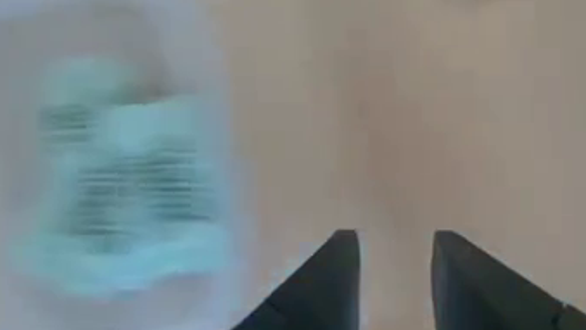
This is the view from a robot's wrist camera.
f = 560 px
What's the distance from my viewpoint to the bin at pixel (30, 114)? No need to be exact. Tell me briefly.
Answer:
Approximately 196 mm.
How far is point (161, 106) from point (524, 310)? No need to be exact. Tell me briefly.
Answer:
~149 mm
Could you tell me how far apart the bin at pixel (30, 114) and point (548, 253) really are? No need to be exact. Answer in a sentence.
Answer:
It's about 185 mm.
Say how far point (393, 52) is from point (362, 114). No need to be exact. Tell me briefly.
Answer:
Close to 23 mm.
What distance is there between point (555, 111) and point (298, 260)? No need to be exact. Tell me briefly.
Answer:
Roughly 103 mm.
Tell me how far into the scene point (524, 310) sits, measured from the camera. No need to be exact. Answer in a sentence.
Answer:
It's roughly 69 mm from the lens.
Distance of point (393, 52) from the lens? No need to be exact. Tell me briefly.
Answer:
About 186 mm from the camera.
